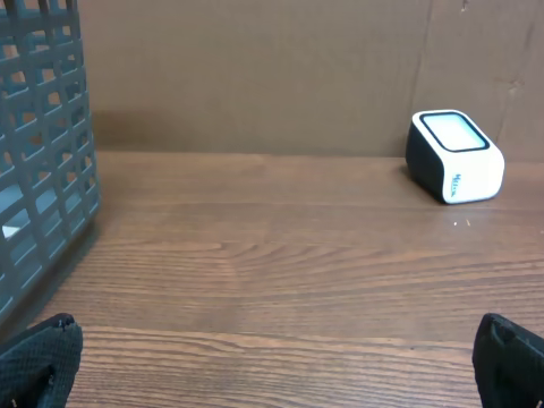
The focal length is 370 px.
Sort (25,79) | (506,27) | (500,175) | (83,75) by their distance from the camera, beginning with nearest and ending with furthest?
(25,79) < (83,75) < (500,175) < (506,27)

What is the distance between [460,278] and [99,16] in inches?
23.75

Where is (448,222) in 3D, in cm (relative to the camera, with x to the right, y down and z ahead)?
(21.2, 2.2, 44.0)

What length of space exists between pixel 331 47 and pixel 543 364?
0.54 m

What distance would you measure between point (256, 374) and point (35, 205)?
210 millimetres

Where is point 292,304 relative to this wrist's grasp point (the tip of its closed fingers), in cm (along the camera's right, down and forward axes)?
(2.0, 5.6, 23.4)

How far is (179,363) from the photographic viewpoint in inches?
10.87

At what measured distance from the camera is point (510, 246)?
0.40 m

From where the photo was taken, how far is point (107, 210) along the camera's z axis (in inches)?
18.49

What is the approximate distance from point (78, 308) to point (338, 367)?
0.748 ft

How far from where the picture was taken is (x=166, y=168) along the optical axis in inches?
22.78

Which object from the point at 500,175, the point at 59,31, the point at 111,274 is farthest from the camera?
the point at 500,175

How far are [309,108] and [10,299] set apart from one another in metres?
0.47

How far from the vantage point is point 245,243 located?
16.13 inches

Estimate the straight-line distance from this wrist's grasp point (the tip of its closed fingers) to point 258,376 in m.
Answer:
0.20

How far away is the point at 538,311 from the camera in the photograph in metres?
0.32

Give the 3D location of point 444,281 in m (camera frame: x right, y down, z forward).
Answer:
(0.166, 0.075, 0.353)

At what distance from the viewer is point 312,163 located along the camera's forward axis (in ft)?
1.94

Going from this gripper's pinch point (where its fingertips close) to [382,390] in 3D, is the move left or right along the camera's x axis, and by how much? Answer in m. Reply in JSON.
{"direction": "right", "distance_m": 0.079}

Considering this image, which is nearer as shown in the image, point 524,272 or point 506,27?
point 524,272

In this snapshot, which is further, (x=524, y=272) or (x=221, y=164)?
(x=221, y=164)

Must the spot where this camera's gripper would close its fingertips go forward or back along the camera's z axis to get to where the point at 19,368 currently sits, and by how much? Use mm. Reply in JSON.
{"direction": "back", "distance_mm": 24}

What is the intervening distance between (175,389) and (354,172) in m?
0.40

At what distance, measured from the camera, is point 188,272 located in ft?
1.20

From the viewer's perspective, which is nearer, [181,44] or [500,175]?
[500,175]

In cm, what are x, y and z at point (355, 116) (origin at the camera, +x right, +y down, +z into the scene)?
(13.4, -14.2, 59.3)

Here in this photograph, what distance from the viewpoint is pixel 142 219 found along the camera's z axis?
45.3 cm
